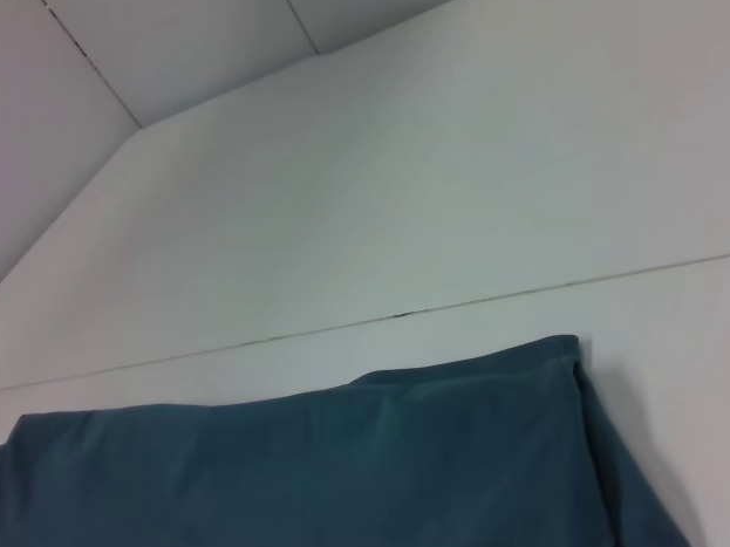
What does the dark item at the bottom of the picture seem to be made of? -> It seems to be made of soft cloth.
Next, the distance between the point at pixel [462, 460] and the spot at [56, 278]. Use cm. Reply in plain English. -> The straight-line distance between the point at pixel [462, 460] and the spot at [56, 278] is 68.9 cm.
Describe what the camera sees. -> A dark teal piece of folded fabric lies across the bottom of the view on a plain white surface. A thin seam line runs across the white surface behind it. At the top left, there are pale grey panels with dark lines between them.
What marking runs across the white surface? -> A thin dark line, like a seam
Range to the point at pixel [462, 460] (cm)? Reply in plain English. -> The point at pixel [462, 460] has a depth from the camera of 34.9 cm.
